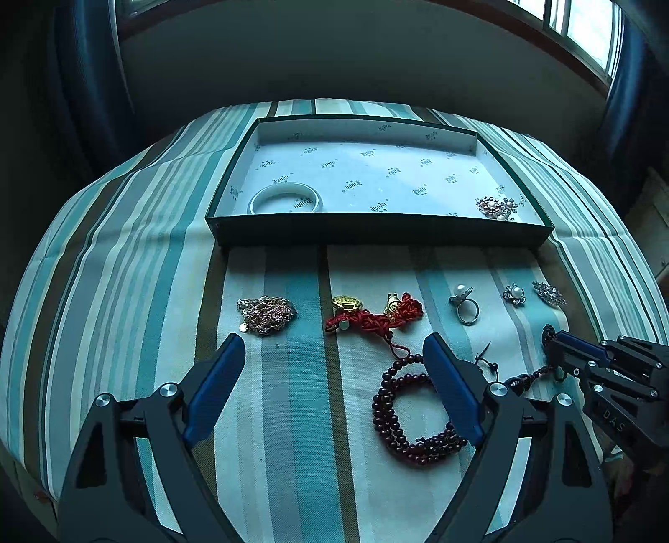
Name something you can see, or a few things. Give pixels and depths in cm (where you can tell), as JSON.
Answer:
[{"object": "red knot charm", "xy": [370, 318], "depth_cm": 16.0}, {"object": "gold chain", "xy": [265, 313]}, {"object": "green box", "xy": [376, 233], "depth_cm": 19.9}, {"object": "red bead bracelet", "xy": [412, 411]}, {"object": "white bangle", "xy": [285, 200]}]

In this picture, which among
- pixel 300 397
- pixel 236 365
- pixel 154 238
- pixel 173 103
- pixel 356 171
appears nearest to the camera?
pixel 236 365

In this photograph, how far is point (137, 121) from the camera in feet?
1.895

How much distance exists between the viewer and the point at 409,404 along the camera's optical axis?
13.7 cm

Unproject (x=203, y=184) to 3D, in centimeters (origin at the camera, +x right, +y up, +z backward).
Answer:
(-15.4, 10.2, -26.4)

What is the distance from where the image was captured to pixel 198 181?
26.7 centimetres

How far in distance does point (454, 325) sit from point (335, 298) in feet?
0.292

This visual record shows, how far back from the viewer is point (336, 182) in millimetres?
260

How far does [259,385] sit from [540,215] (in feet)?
1.015

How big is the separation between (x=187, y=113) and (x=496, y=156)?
34.30 inches

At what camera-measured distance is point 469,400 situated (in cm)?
6.9

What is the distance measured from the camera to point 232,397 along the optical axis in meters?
0.137

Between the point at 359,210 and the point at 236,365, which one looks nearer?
the point at 236,365

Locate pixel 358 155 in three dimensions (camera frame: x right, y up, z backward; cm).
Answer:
(3.1, 14.3, -29.8)

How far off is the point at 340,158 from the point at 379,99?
1.894ft

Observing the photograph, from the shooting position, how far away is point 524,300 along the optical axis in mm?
177

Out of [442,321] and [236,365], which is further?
[442,321]

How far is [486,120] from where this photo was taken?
0.707 m
